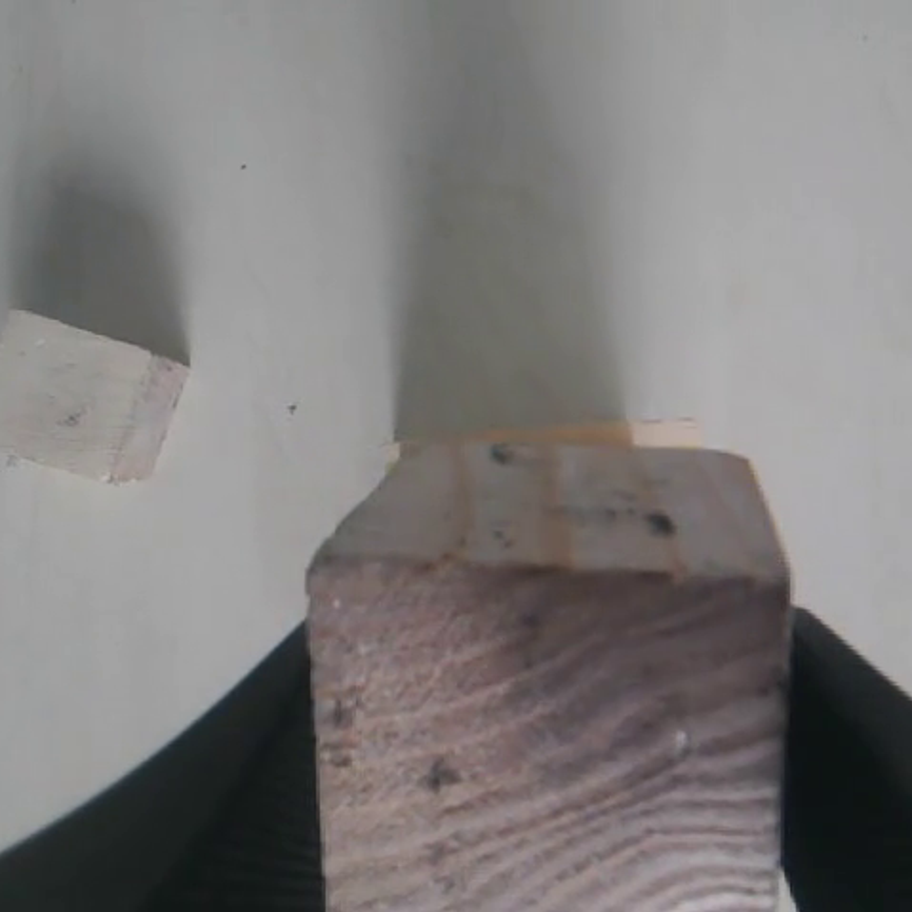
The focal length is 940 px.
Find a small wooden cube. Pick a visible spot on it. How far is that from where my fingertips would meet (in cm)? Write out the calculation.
Where the fingertips would meet: pixel (557, 682), depth ≈ 12.0 cm
Small wooden cube: pixel (77, 400), depth ≈ 26.4 cm
Forward = object depth - fingertip depth = 26.4 - 12.0 = 14.4 cm
Right of the fingertips ≈ -13.2 cm
Down from the fingertips ≈ -3.9 cm
Straight-line distance = √(forward² + right² + down²) = √(14.4² + (-13.2)² + (-3.9)²) = 19.9 cm
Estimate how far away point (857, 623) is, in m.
0.331
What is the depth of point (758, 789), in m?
0.096
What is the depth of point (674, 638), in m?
0.092
